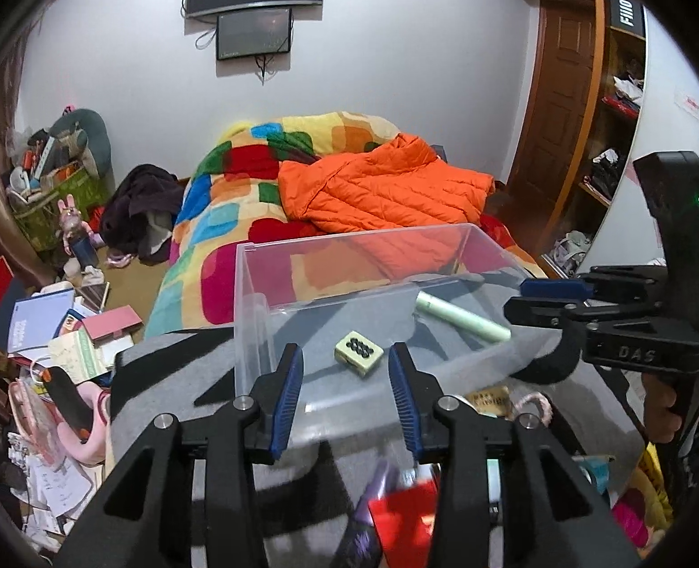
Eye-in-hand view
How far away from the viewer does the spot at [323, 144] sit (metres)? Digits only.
0.77
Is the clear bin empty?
No, there are two objects in it.
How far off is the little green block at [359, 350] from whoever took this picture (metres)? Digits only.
0.22
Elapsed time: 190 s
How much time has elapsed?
190 seconds have elapsed.
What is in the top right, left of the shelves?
A brown wooden door.
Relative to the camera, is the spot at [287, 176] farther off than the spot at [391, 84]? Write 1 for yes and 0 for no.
0
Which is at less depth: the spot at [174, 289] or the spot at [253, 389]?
spot at [253, 389]
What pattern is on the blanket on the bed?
Multicoloured patches.
